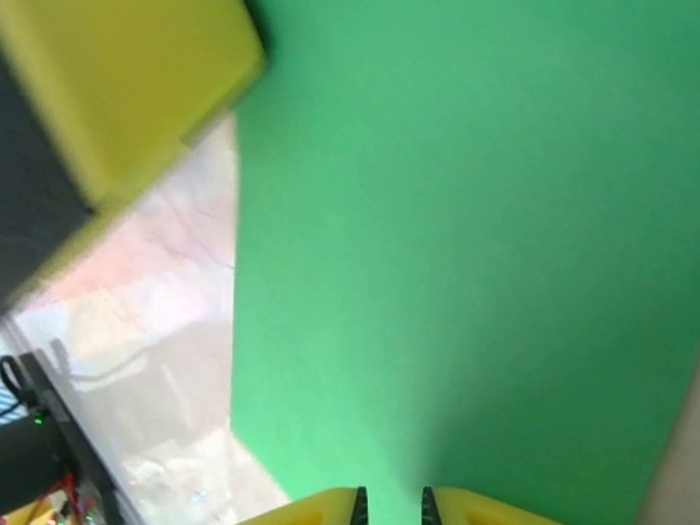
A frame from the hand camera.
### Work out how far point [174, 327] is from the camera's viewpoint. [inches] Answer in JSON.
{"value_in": 7.7}

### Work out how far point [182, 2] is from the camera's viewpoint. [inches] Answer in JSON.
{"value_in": 3.7}

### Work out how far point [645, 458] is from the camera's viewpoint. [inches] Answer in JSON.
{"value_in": 2.7}

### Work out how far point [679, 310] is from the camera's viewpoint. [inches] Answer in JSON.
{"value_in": 2.4}

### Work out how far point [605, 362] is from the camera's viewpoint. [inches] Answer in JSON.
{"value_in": 2.7}

